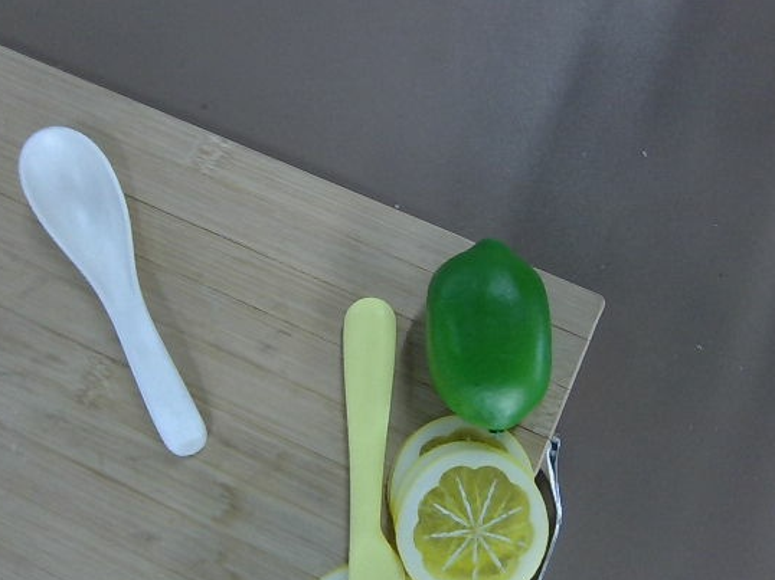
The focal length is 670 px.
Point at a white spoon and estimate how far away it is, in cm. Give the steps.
Pixel: (69, 184)
Endpoints: (40, 131), (205, 428)
Span in pixels = sqrt((205 - 40)^2 + (428 - 131)^2) = 340 px
True span: about 14.4 cm
Distance from the camera = focal length * true span / span in pixels = 670 * 14.4 / 340 = 28.4 cm
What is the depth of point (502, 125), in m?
0.314
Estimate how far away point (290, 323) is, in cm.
28.6
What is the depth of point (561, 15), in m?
0.323
